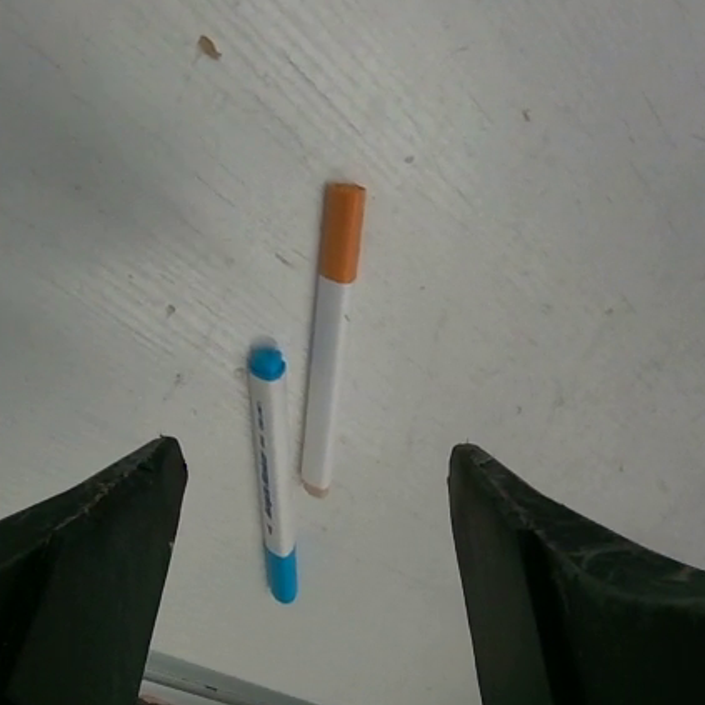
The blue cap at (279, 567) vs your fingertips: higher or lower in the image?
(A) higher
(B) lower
B
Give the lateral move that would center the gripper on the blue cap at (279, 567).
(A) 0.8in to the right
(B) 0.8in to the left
B
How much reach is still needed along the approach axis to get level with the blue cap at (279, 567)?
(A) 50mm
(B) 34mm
B
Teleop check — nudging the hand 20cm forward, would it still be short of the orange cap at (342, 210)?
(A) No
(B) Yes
A
